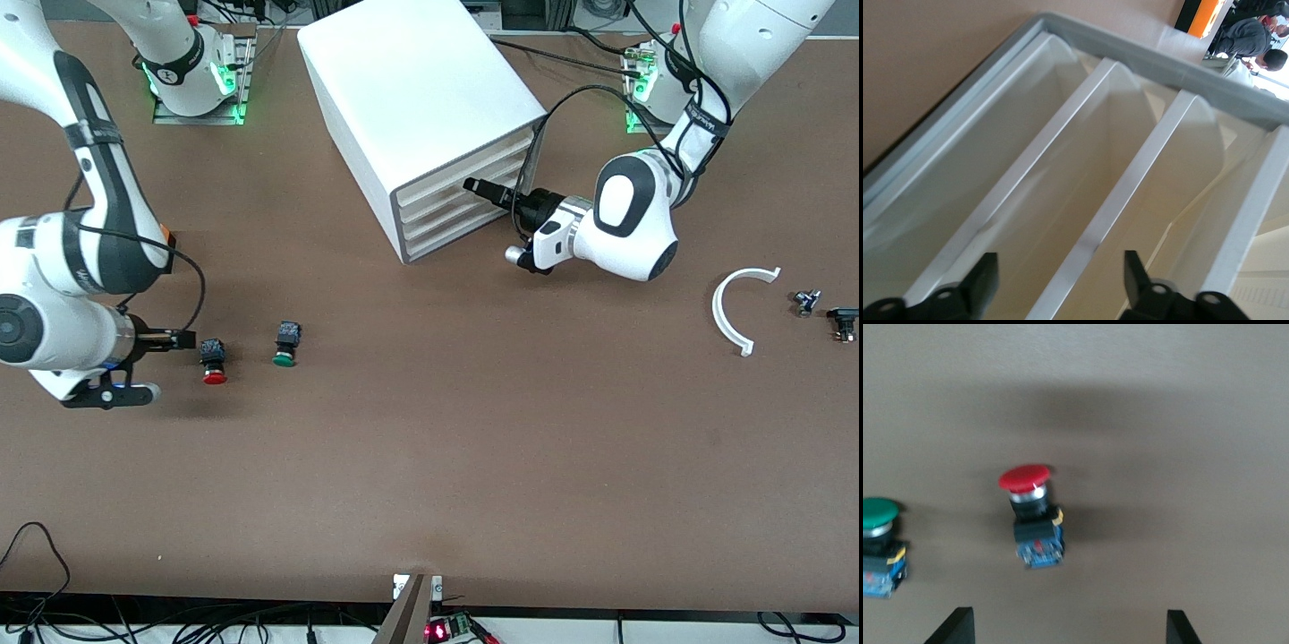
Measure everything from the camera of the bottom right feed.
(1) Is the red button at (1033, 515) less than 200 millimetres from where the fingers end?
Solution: Yes.
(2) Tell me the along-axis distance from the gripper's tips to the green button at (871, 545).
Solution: 3.6 inches.
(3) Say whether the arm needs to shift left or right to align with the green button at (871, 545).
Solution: Left.
